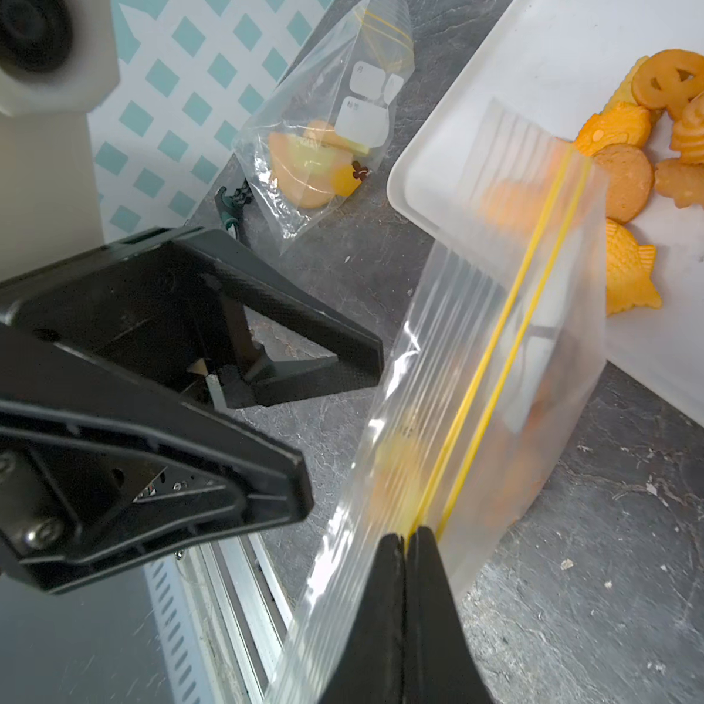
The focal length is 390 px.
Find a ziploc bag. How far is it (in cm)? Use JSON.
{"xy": [314, 140], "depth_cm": 31.5}
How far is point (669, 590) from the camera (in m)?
0.18
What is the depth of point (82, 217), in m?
0.12
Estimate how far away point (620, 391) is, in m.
0.21
